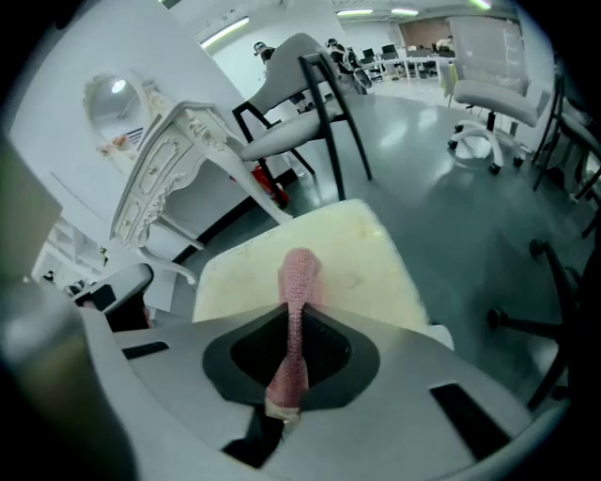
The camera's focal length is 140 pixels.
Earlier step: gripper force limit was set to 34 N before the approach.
How much farther from the camera is the spot at pixel 178,281 than the spot at pixel 185,300, in inches? Just the number.
8.4
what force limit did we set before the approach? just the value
34 N
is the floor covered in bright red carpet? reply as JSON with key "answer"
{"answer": "no"}
I want the depth gap: how far behind the spot at pixel 394,321 is the spot at pixel 318,155, in inches? Just the number.
40.6
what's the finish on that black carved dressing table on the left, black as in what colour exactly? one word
White
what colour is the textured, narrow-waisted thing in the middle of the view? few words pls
Pink
